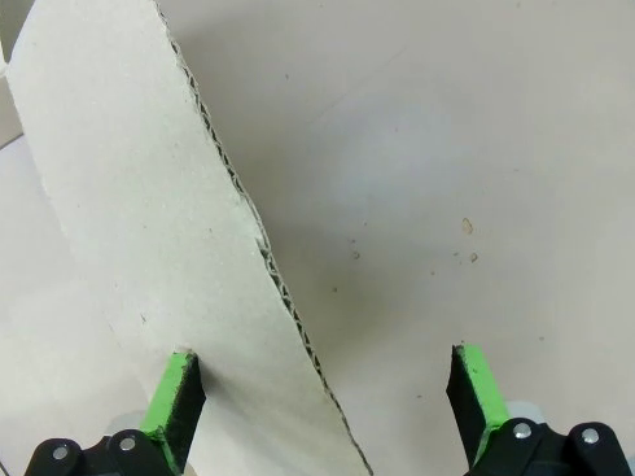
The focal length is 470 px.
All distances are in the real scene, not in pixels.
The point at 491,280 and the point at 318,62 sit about 187 millimeters from each other.
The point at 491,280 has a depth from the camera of 310 millimeters.
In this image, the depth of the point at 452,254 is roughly 306 millimeters.
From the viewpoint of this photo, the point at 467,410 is 119 millimeters away.
